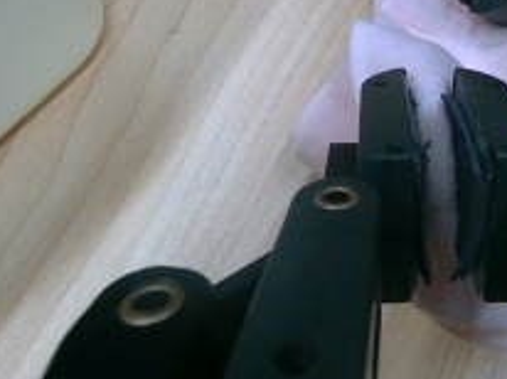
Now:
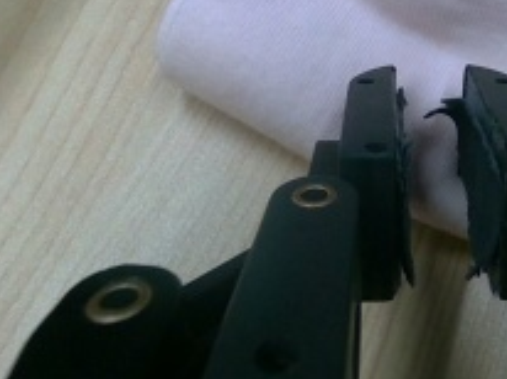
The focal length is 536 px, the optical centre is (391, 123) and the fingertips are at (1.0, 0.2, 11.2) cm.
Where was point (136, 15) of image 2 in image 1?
[263, 100]
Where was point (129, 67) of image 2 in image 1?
[258, 143]
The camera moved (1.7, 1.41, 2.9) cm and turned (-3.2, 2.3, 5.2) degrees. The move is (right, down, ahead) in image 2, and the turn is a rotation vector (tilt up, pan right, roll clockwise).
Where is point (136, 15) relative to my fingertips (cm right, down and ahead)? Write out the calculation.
Match in image 1: (263, 100)
Lens distortion: small
Without the rotation = (263, 100) rotated by (3.2, -2.3, -5.2) degrees = (237, 82)
Disparity in x = 237 - 136 = 101 px
Pixels from centre = 237 - 391 = -154 px
Depth = (focal length × move right - pixels from centre × move ahead) / disparity = (536 × 1.7 - (-154) × 2.9) / 101 = (911.2 - (-446.6)) / 101 = 1357.8 / 101 = 13.4 cm
Right of the camera = (x - centre x) × depth / focal length = (136 - 391) × 13.4 / 536 = -6.4 cm
Down from the camera = (y - centre y) × depth / focal length = (15 - 123) × 13.4 / 536 = -2.7 cm
From the fingertips = (right, down, depth) - fingertips = (-6.4, -2.7, 13.4) - (1.0, 0.2, 11.2) = (-7.4, -2.9, 2.2) cm
Between the fingers? no
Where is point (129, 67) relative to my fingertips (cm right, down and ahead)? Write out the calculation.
Match in image 1: (258, 143)
Lens distortion: small
Without the rotation = (258, 143) rotated by (3.2, -2.3, -5.2) degrees = (236, 126)
Disparity in x = 236 - 129 = 107 px
Pixels from centre = 236 - 391 = -155 px
Depth = (focal length × move right - pixels from centre × move ahead) / disparity = (536 × 1.7 - (-155) × 2.9) / 107 = (911.2 - (-449.5)) / 107 = 1360.7 / 107 = 12.7 cm
Right of the camera = (x - centre x) × depth / focal length = (129 - 391) × 12.7 / 536 = -6.2 cm
Down from the camera = (y - centre y) × depth / focal length = (67 - 123) × 12.7 / 536 = -1.3 cm
From the fingertips = (right, down, depth) - fingertips = (-6.2, -1.3, 12.7) - (1.0, 0.2, 11.2) = (-7.2, -1.5, 1.5) cm
Between the fingers? no
